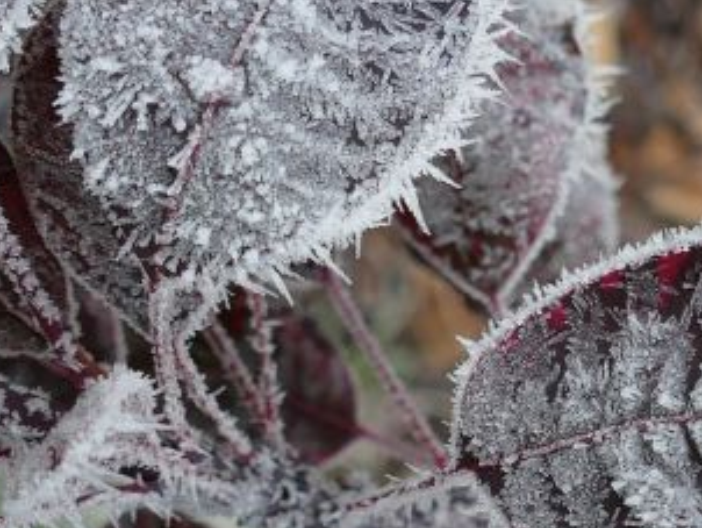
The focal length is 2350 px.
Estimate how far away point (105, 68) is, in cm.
19.6
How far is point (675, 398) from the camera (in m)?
0.190
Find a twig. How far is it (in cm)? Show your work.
Position in the image: (384, 368)
Edge pixels: (326, 275), (442, 466)
Size in the image = sqrt((442 - 326)**2 + (466 - 275)**2) = 223 px
Actual size ~ 2.4 cm
Distance from the camera = focal length * actual size / size in the image = 2350 * 2.4 / 223 = 25.3 cm
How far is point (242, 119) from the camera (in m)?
0.193
